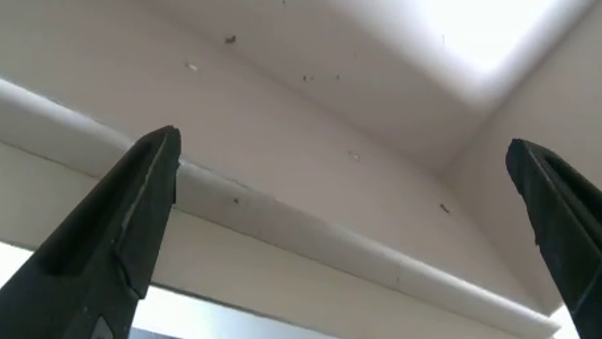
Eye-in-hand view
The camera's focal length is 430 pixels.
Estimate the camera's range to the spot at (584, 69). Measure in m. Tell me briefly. The estimated depth of the spot at (584, 69) from the camera is 0.249 m.
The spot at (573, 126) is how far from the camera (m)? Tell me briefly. The distance between the lens and the spot at (573, 126) is 0.241 m.
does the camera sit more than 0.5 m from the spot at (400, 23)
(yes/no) No.
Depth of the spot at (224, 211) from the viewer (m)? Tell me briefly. The spot at (224, 211) appears at a camera distance of 0.149 m.
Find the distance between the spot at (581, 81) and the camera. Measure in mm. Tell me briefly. In this image, the depth of the spot at (581, 81) is roughly 248 mm.
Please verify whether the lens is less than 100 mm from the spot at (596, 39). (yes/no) No.
